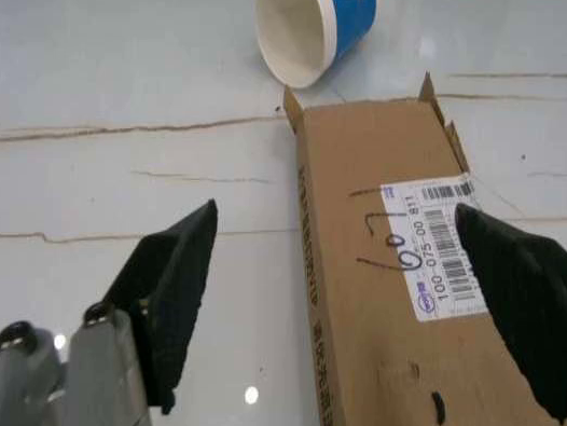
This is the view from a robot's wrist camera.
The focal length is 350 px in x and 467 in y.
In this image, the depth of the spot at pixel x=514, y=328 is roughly 9.5 cm.
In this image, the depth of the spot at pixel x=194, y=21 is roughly 40.1 cm.
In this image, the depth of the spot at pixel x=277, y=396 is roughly 17.9 cm.
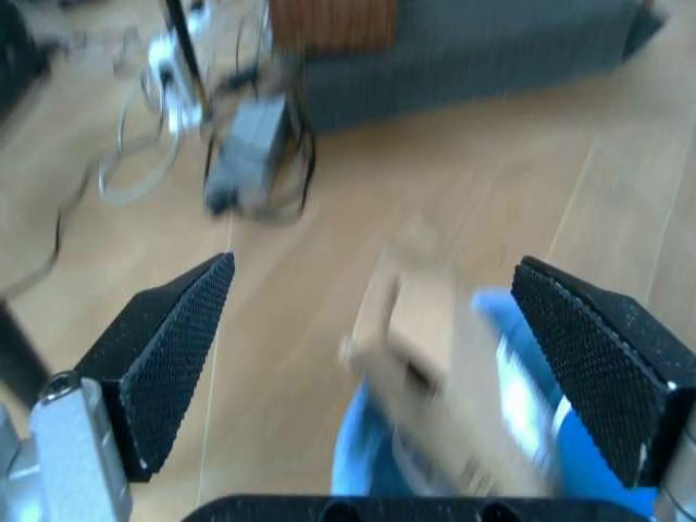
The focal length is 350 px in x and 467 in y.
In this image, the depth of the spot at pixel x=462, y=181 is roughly 68.5 cm.
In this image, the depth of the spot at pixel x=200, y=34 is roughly 129.9 cm.
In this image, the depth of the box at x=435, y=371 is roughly 18.5 cm.
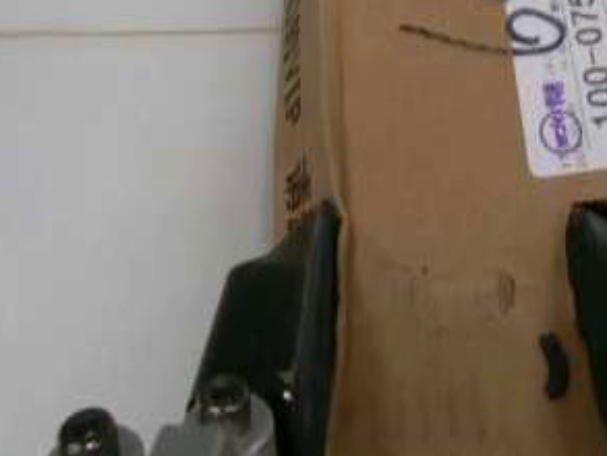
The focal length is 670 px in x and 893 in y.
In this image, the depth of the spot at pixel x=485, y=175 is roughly 15.9 cm.
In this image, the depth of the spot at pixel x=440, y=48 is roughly 17.2 cm.
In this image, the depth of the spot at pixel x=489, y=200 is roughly 15.8 cm.
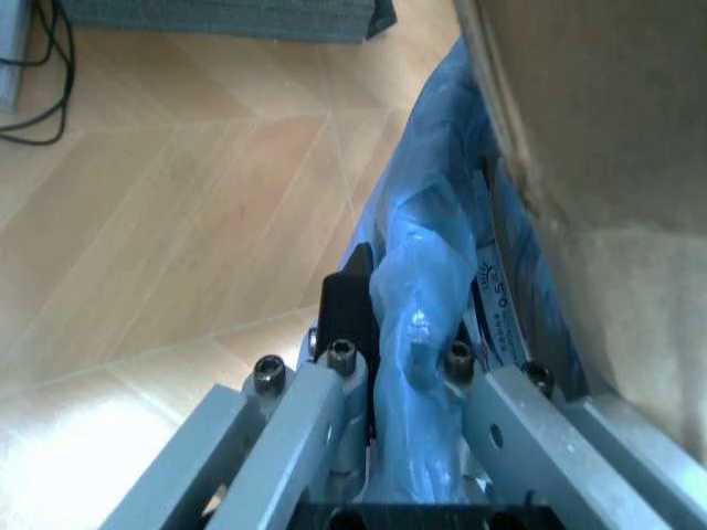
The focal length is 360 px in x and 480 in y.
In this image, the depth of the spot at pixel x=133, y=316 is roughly 69.7 cm.
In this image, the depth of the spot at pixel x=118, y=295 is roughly 69.6 cm.
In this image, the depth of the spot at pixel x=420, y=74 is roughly 110.7 cm.
